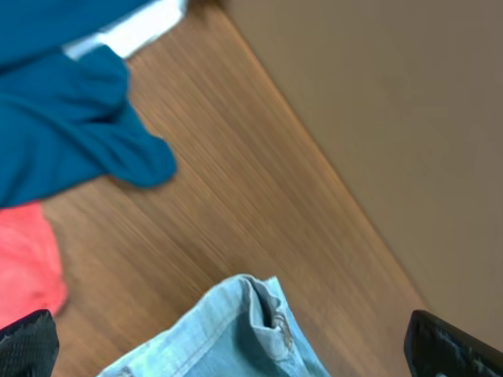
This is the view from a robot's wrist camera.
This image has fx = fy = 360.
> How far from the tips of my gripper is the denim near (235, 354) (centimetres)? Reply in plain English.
Roughly 24 cm.
